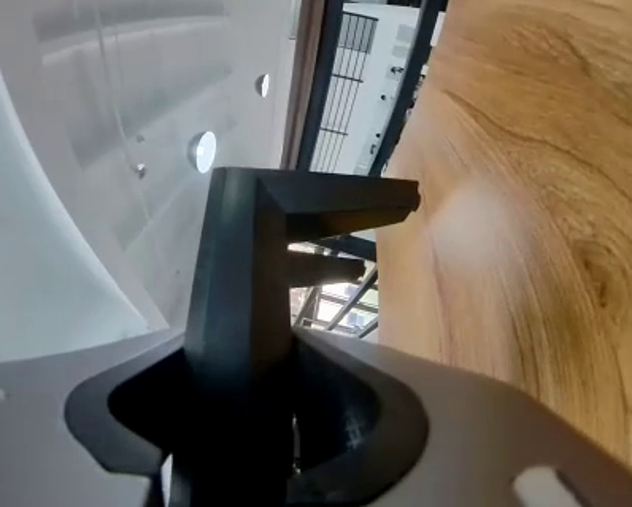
camera-to-spot at pixel (300, 100) distance: 0.5 m
the spot at pixel (73, 220)/the spot at pixel (204, 159) farther from lens: the spot at pixel (204, 159)
the spot at pixel (345, 86) depth (from camera): 5.0 m
3D distance between the spot at pixel (113, 270) and the spot at pixel (354, 32): 6.1 m
the spot at pixel (354, 32) depth estimate: 4.0 m
the spot at pixel (300, 100) to the spot at pixel (345, 86) dist: 5.8 m
further back: the spot at pixel (113, 270) or the spot at pixel (329, 110): the spot at pixel (329, 110)
